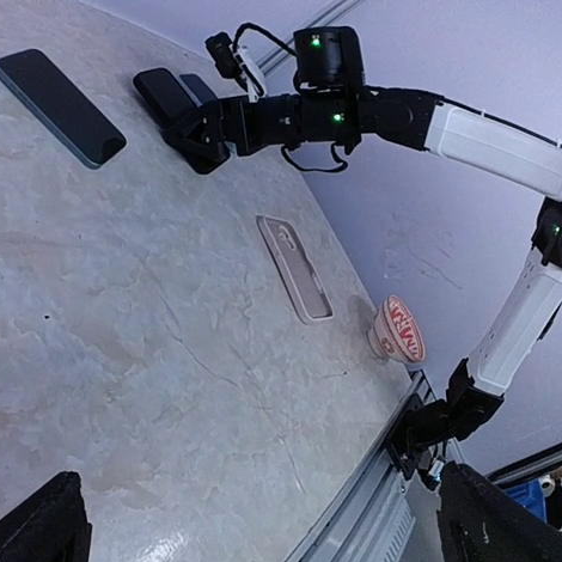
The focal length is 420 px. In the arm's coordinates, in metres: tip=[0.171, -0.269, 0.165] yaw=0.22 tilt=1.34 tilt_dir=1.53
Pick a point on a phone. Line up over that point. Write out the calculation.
Phone: at (34, 78)
Where the gripper would land: (32, 535)
Error right in the image ≈ -0.144 m
Error up in the image ≈ 0.336 m
Image right, in the arm's axes = (cos(yaw), sin(yaw)) = (cos(0.22), sin(0.22)) = (0.976, 0.218)
Image up, in the arm's axes = (-sin(yaw), cos(yaw)) = (-0.218, 0.976)
Move = error right × image right + error up × image up = -0.144 × (0.976, 0.218) + 0.336 × (-0.218, 0.976) = (-0.214, 0.297) m
Goal = tip + move = (0.171, -0.269) + (-0.214, 0.297) = (-0.043, 0.028) m
Distance to move = √((-0.214)² + 0.297²) = 0.366 m
Lined up before the move (within 0.02 m)? 0.366 ≥ 0.02, so no
